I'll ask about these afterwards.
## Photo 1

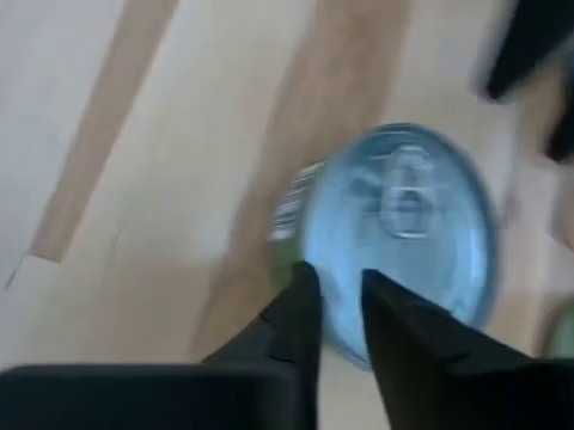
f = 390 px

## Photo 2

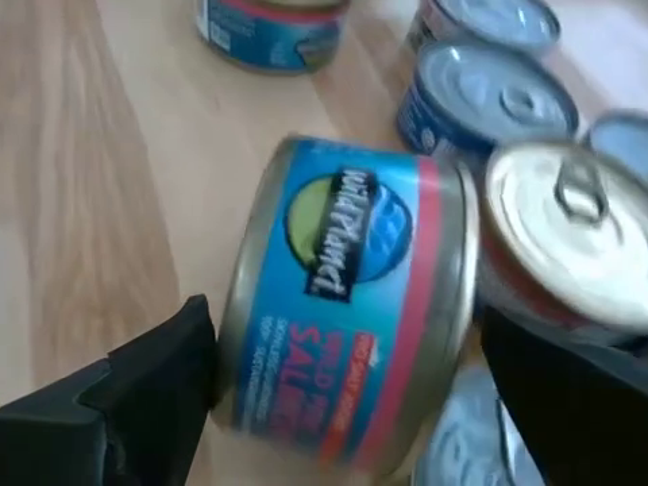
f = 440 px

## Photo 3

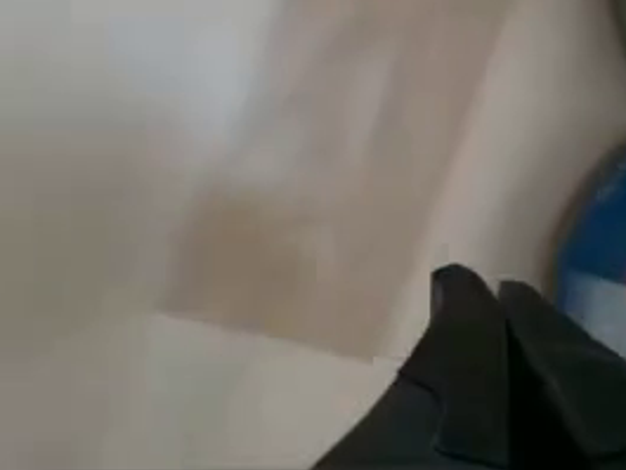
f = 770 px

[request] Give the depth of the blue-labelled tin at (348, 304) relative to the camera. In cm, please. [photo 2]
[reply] 8.4
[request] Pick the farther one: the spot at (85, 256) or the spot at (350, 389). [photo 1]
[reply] spot at (350, 389)
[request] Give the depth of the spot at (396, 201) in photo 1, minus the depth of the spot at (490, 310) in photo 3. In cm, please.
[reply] 3.5
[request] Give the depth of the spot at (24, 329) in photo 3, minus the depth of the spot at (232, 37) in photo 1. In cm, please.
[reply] -2.7
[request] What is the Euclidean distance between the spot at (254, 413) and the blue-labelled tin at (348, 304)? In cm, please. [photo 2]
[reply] 3.1
